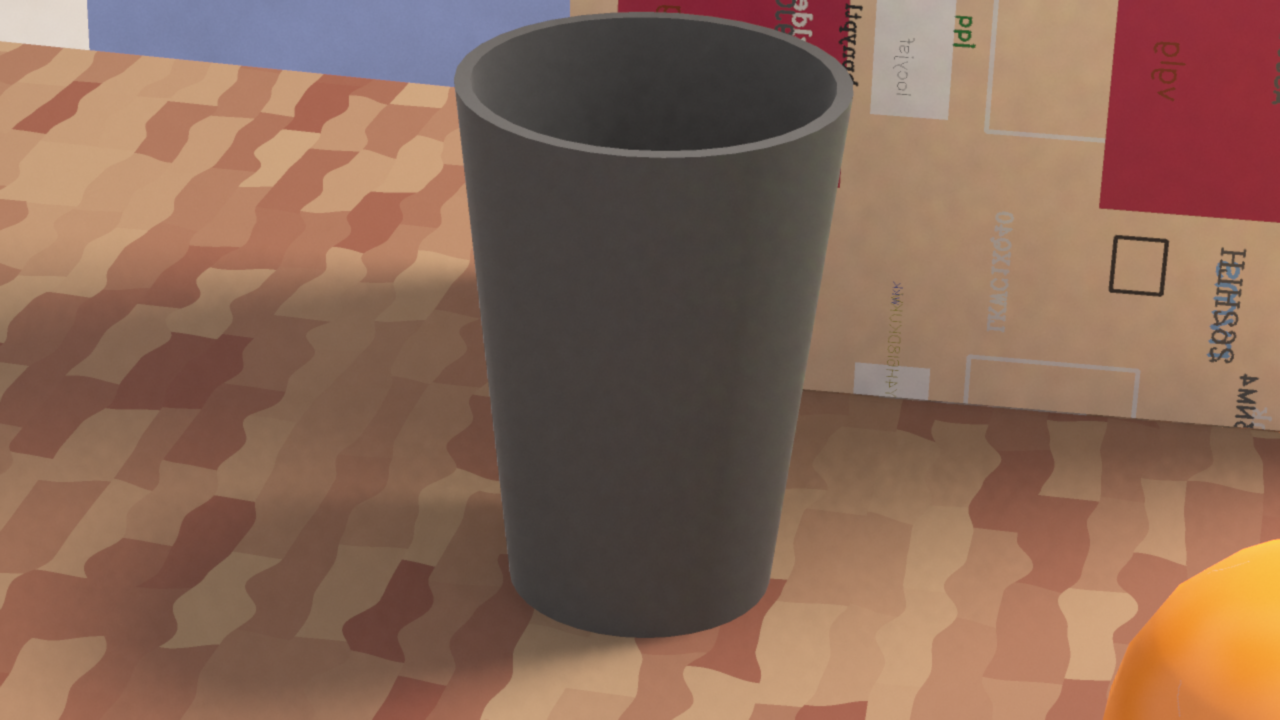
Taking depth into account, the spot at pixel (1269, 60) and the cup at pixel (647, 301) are 16.3cm apart.
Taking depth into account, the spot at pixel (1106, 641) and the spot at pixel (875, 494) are 7.0cm apart.
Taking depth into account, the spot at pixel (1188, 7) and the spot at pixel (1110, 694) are 19.0cm apart.
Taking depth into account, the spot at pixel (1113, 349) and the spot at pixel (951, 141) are 5.9cm apart.
